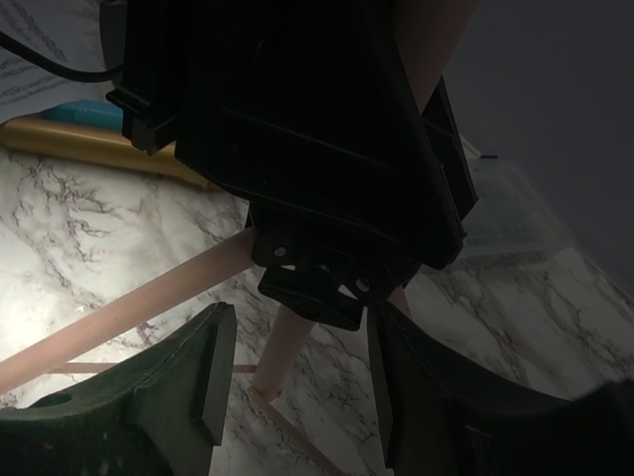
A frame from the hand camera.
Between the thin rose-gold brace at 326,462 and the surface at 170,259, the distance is 0.209 m.
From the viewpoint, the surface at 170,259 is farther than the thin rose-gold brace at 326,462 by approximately 0.083 m.
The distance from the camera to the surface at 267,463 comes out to 0.302 m.
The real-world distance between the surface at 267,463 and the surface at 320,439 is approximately 0.043 m.
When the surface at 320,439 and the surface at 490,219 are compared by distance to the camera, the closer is the surface at 320,439.
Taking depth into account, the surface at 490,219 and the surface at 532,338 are 0.131 m apart.
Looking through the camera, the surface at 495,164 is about 0.557 m away.
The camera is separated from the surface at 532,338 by 0.440 m.
